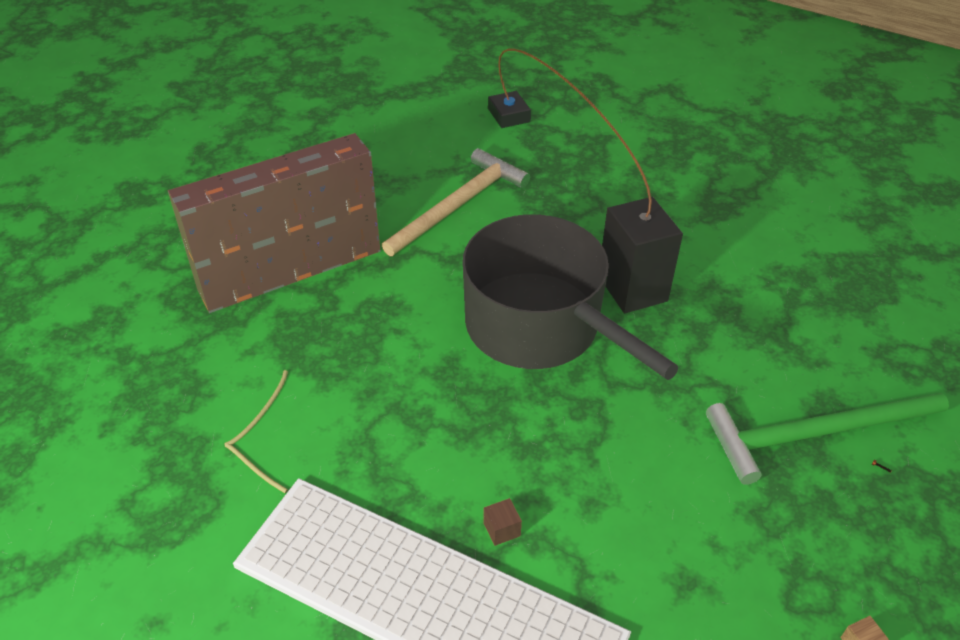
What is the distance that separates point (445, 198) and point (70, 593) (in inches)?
31.35

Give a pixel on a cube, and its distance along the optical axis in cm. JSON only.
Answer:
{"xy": [502, 521], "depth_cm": 105.4}

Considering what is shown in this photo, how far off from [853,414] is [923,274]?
356 mm

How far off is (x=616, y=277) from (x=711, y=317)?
0.152m

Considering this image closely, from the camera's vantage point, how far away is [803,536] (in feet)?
3.549

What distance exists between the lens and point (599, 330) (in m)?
1.159

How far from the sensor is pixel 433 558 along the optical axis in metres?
1.039

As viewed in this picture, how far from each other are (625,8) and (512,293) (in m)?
0.938

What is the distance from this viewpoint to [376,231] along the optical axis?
1.396m

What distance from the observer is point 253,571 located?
1.030 metres

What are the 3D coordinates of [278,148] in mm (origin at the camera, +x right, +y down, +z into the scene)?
(-359, -305, 1618)

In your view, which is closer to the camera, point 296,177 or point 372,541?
point 372,541

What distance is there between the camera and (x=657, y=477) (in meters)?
1.138

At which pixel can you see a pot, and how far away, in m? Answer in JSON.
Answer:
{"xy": [541, 281], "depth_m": 1.378}

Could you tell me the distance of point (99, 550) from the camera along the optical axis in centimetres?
106.2

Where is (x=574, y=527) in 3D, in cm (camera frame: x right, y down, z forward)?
(11.3, 24.8, 108.8)

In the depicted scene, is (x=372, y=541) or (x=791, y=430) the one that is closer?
(x=372, y=541)

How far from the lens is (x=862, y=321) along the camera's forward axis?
1.330 m

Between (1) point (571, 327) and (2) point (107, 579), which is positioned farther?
(1) point (571, 327)
